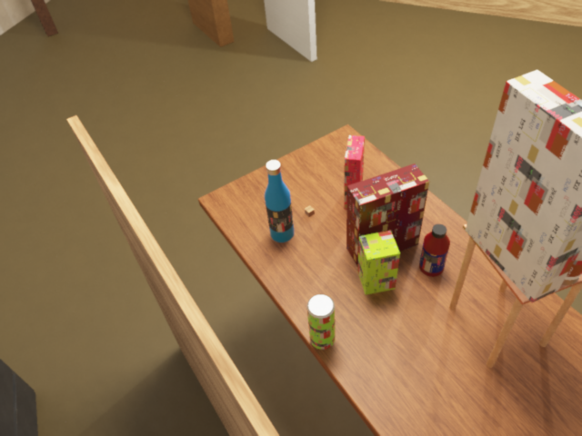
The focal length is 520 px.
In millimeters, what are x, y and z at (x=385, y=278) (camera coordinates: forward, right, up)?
(1128, 203, -130)

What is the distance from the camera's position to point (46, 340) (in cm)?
187.1

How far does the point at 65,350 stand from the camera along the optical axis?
1839 mm

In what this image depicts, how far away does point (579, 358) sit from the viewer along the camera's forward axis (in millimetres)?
1032

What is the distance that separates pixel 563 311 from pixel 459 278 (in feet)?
0.62

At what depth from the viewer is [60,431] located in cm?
165.1

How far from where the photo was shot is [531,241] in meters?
0.77

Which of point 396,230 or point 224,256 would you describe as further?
point 224,256

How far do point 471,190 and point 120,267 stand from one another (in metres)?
1.47

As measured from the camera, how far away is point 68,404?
5.597 feet

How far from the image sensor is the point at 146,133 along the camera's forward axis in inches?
102.77

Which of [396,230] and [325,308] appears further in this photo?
[396,230]

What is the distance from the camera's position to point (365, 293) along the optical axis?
1.16m

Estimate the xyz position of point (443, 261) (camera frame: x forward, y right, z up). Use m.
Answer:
(1.145, 0.333, -0.094)

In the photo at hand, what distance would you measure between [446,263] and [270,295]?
0.41 metres

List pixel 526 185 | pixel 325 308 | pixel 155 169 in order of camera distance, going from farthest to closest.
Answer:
pixel 155 169
pixel 325 308
pixel 526 185

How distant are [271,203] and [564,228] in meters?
0.63
